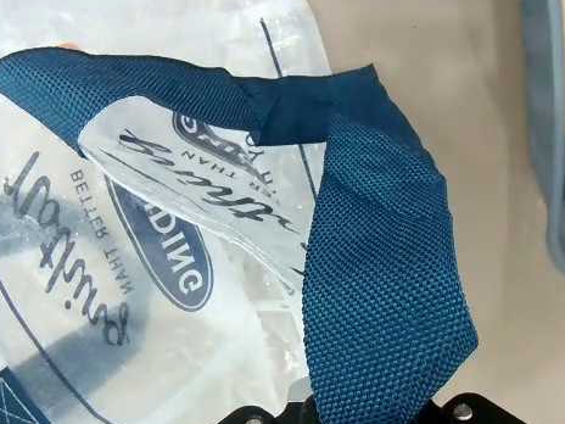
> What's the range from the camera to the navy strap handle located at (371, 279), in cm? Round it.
10 cm
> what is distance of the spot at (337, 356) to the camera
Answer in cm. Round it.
9 cm
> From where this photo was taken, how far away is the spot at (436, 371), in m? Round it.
0.09 m
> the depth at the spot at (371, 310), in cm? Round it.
10 cm
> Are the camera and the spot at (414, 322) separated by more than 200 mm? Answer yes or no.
no
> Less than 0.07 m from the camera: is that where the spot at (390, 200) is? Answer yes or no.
no
